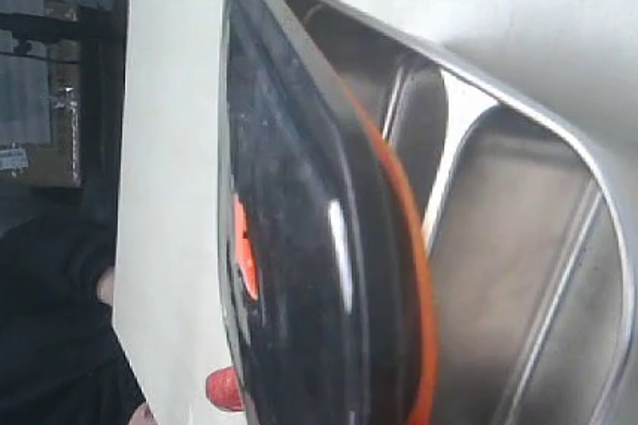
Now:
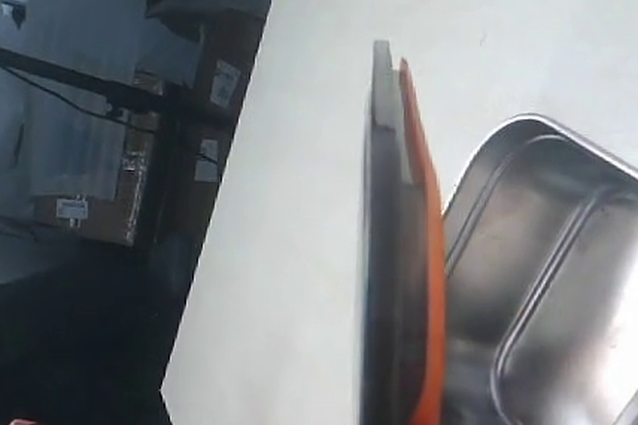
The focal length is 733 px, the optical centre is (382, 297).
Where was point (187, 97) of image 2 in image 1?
[104, 20]
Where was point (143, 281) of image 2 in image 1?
[83, 220]
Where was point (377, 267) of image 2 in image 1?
moved
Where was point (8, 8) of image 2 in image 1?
out of view
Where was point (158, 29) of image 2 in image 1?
out of view
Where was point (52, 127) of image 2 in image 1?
out of view
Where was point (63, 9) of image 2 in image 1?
out of view
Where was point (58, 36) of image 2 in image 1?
out of view
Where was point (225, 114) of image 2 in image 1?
hidden
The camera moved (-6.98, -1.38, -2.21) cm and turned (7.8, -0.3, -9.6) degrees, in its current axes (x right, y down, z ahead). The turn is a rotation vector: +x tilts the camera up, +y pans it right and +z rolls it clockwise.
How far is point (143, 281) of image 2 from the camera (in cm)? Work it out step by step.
Same point in image 1: (83, 220)
Lens distortion: small
Corrected for the turn = (83, 220) rotated by (-7.8, 0.3, 9.6) degrees = (99, 272)
Parallax in x = 99 − 143 = -44 px
Pixels from centre = 99 − 382 = -283 px
Depth = (focal length × move right − pixels from centre × move ahead) ÷ parallax = (733 × (-6.98) − (-283) × (-2.21)) ÷ (-44) = (-5116.34 − 625.43) ÷ (-44) = -5741.77 ÷ (-44) = 130.5 cm
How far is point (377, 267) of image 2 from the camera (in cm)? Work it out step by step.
Same point in image 1: it moved, so can't triangulate
Depth by eye ≈ 10.8 cm
